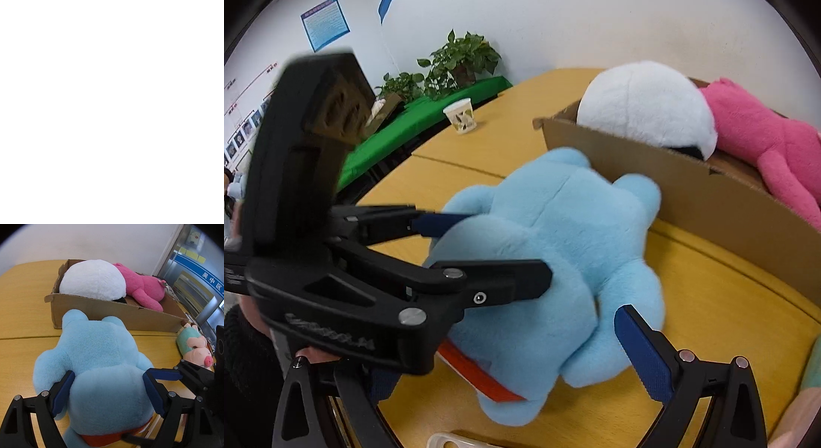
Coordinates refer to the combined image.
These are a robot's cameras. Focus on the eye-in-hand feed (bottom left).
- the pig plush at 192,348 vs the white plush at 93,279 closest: white plush
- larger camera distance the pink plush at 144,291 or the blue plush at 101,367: pink plush
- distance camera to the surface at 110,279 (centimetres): 17
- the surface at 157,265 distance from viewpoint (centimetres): 84
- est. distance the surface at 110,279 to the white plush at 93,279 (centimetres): 3
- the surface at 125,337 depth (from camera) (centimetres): 14
